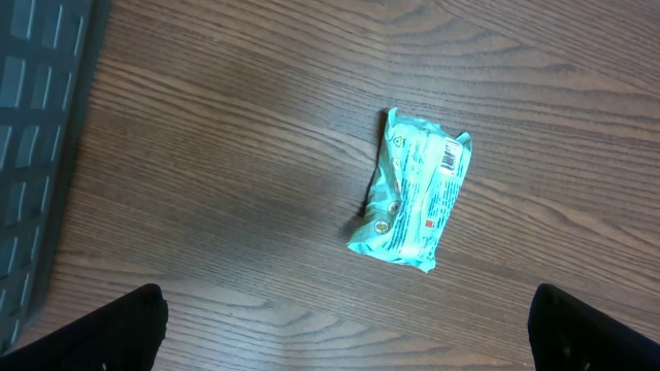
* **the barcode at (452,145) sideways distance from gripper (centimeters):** right by 9.9
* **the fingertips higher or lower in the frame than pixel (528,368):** higher
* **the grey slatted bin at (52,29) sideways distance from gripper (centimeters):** left by 15.9
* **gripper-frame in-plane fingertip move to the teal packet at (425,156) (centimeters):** right by 7.5, down by 2.4
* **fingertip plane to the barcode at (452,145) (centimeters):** 19.0
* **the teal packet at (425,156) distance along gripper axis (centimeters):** 18.2
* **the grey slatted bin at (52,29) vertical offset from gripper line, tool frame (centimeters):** up by 7.0
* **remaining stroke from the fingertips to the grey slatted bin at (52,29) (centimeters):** 13.8
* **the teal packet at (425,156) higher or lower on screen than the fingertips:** higher
